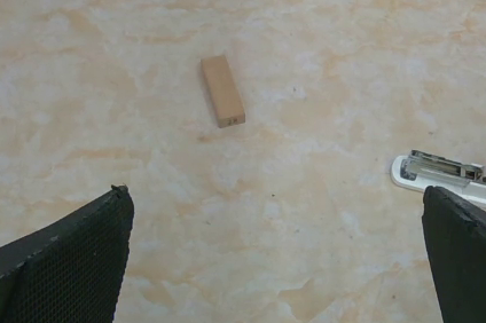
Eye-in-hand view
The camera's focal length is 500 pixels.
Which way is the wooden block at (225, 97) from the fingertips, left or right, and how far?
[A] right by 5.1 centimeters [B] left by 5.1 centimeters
B
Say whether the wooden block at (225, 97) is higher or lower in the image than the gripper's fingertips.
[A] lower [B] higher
B
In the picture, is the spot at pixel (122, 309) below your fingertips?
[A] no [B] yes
B
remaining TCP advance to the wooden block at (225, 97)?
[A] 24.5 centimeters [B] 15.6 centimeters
A
